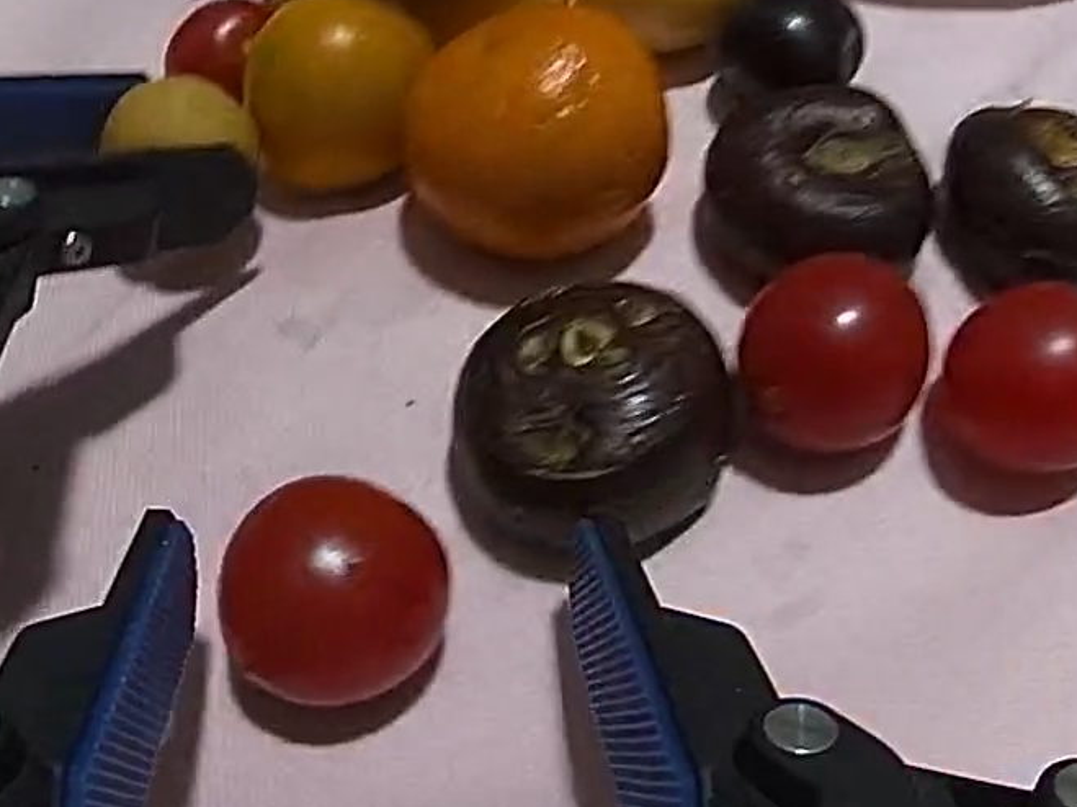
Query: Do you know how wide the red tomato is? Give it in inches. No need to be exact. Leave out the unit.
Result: 1
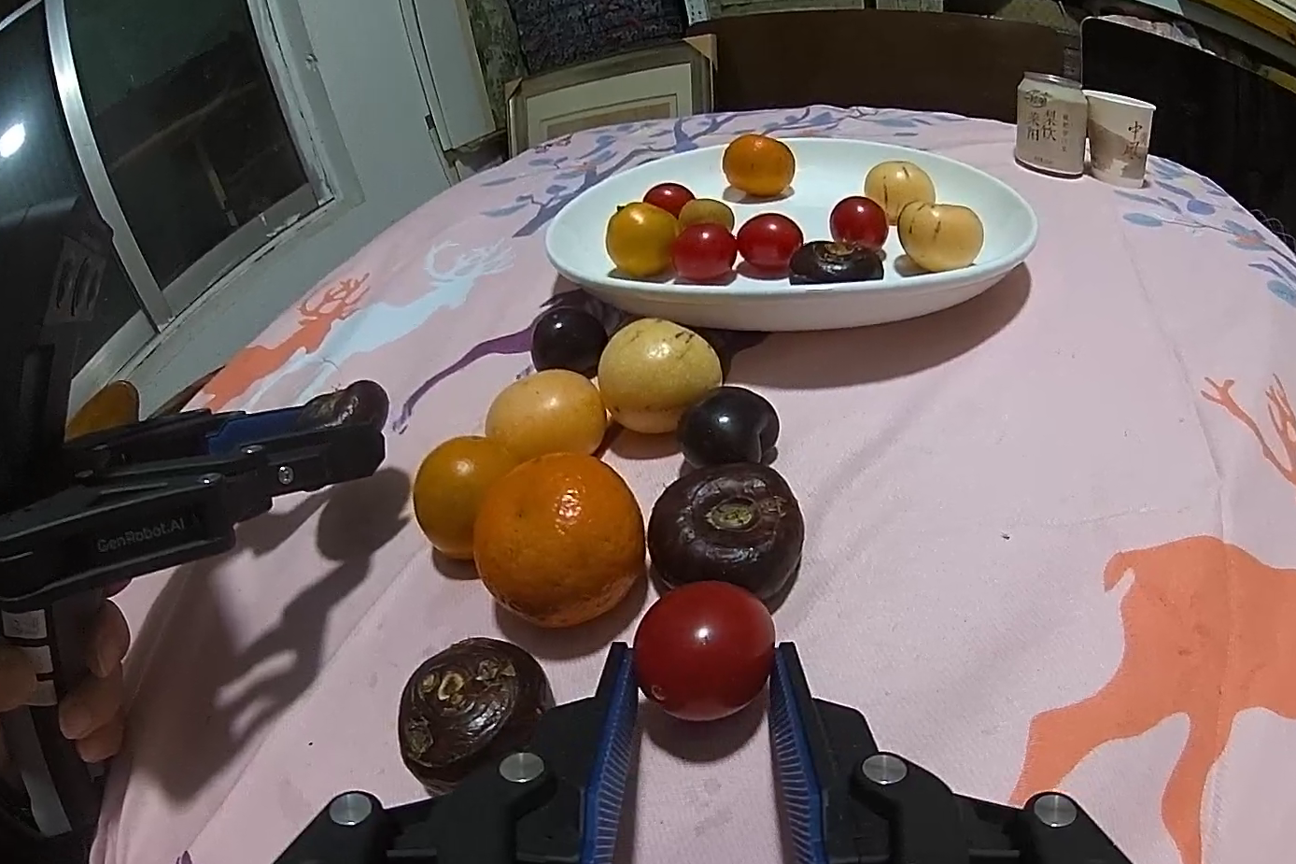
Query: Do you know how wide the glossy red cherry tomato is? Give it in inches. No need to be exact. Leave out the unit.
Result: 1
